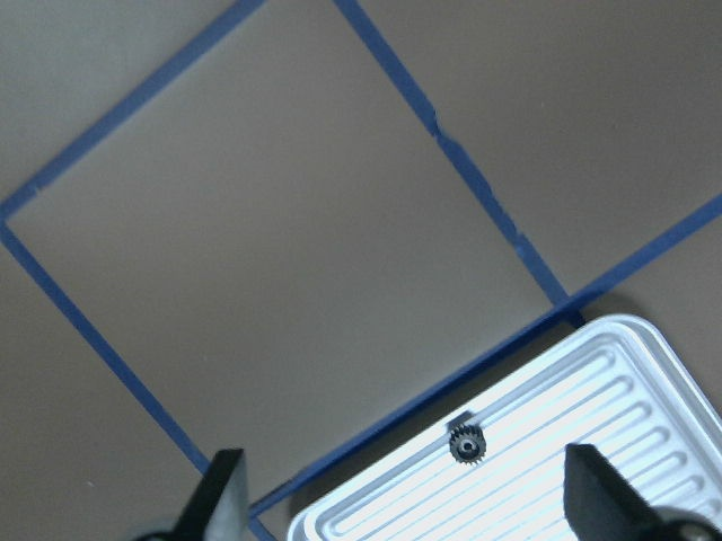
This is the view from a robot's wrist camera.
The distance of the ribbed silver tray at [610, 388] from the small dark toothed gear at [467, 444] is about 4 inches.
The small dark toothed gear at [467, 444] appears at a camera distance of 12 inches.
